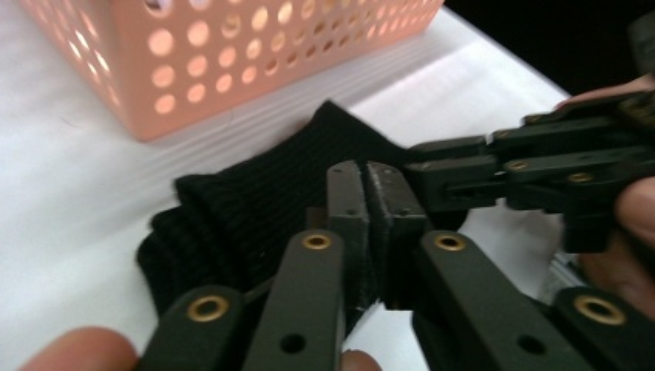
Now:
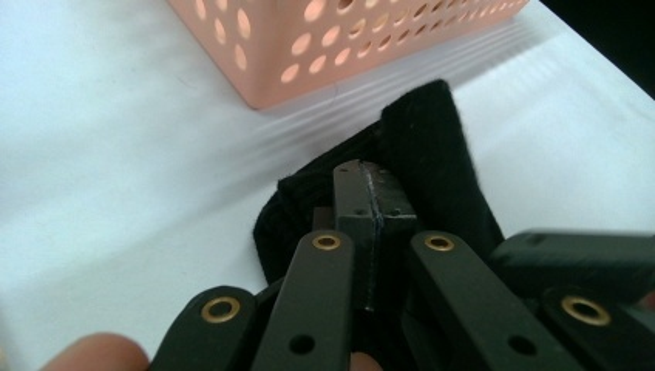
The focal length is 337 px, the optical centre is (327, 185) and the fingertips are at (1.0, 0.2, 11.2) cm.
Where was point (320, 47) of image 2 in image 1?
[189, 77]
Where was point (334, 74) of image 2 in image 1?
[224, 101]
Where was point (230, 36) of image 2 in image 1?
[101, 76]
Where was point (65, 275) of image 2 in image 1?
out of view
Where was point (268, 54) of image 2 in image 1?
[129, 89]
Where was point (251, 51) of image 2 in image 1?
[116, 88]
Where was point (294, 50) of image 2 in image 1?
[157, 82]
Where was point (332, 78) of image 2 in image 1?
[225, 104]
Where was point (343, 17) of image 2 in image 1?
[202, 48]
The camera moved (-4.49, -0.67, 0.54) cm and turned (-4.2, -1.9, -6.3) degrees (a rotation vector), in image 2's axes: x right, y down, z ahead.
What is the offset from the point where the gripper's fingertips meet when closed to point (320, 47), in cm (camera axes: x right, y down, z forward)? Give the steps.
Same point in image 1: (189, 77)
Lens distortion: small
Without the rotation = (189, 77) rotated by (4.2, 1.9, 6.3) degrees = (212, 36)
Parallax in x = 212 − 320 = -108 px
Pixels from centre = 212 − 327 = -115 px
Depth = (focal length × move right − pixels from centre × move ahead) ÷ parallax = (337 × (-4.49) − (-115) × 0.54) ÷ (-108) = (-1513.13 − (-62.1)) ÷ (-108) = -1451.03 ÷ (-108) = 13.4 cm
Right of the camera = (x − centre x) × depth ÷ focal length = (320 − 327) × 13.4 ÷ 337 = -0.3 cm
Down from the camera = (y − centre y) × depth ÷ focal length = (47 − 185) × 13.4 ÷ 337 = -5.5 cm
From the fingertips = (right, down, depth) − fingertips = (-0.3, -5.5, 13.4) − (1.0, 0.2, 11.2) = (-1.3, -5.7, 2.2) cm
Between the fingers? no
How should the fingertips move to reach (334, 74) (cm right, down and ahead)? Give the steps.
Same point in image 1: (224, 101)
Lens distortion: small
Without the rotation = (224, 101) rotated by (4.2, 1.9, 6.3) degrees = (245, 65)
Parallax in x = 245 − 334 = -89 px
Pixels from centre = 245 − 327 = -82 px
Depth = (focal length × move right − pixels from centre × move ahead) ÷ parallax = (337 × (-4.49) − (-82) × 0.54) ÷ (-89) = (-1513.13 − (-44.28)) ÷ (-89) = -1468.85 ÷ (-89) = 16.5 cm
Right of the camera = (x − centre x) × depth ÷ focal length = (334 − 327) × 16.5 ÷ 337 = 0.3 cm
Down from the camera = (y − centre y) × depth ÷ focal length = (74 − 185) × 16.5 ÷ 337 = -5.4 cm
From the fingertips = (right, down, depth) − fingertips = (0.3, -5.4, 16.5) − (1.0, 0.2, 11.2) = (-0.7, -5.6, 5.3) cm
Between the fingers? no
